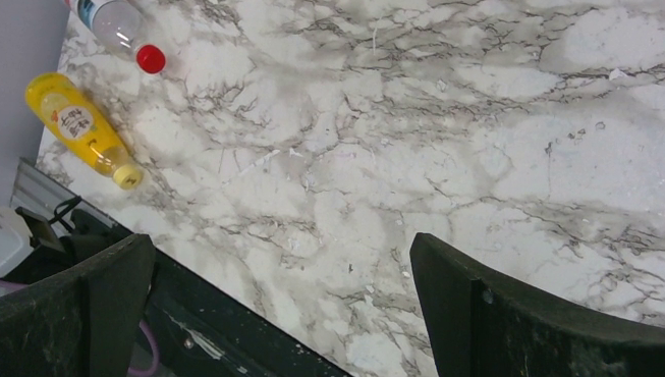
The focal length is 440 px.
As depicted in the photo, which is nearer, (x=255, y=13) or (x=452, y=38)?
(x=452, y=38)

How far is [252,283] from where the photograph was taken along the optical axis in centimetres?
47.5

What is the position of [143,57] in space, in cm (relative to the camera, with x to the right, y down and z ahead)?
(-22.5, -15.6, 50.7)

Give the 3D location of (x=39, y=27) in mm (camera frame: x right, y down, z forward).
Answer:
(-471, -259, 668)

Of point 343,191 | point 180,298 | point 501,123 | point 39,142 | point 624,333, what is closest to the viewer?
point 624,333

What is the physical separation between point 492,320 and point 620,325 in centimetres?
2.2

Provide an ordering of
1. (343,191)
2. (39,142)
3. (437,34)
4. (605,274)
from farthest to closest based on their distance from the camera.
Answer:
(39,142) → (343,191) → (437,34) → (605,274)

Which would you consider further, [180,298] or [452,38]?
[180,298]

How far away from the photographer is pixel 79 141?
54.4 cm

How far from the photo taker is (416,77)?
39.6 cm

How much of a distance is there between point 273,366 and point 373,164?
235 mm

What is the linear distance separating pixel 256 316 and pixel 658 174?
0.372 meters

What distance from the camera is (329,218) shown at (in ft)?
1.420

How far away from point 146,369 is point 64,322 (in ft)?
1.746

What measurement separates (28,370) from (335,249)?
0.358 meters

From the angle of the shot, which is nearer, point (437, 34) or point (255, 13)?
point (437, 34)

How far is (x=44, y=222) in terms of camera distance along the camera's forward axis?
1.624 ft

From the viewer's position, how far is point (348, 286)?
420mm

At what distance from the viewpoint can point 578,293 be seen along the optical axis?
33.3cm

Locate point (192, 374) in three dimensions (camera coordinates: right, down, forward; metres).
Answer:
(-0.165, 0.219, 0.508)

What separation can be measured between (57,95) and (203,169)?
0.814 ft

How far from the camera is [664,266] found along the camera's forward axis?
311mm

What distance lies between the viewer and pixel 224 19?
50.5cm
